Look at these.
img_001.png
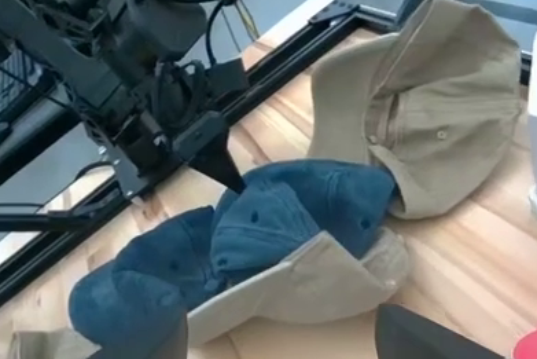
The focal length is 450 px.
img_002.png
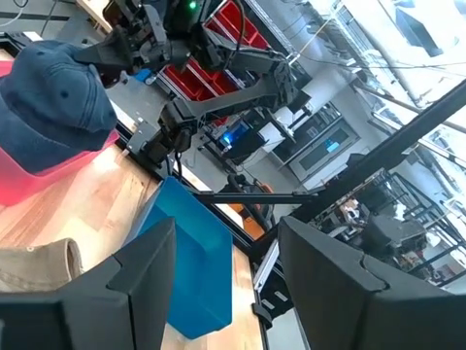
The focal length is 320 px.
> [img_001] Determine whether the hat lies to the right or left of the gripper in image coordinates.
Right.
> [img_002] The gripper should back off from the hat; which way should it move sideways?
Right.
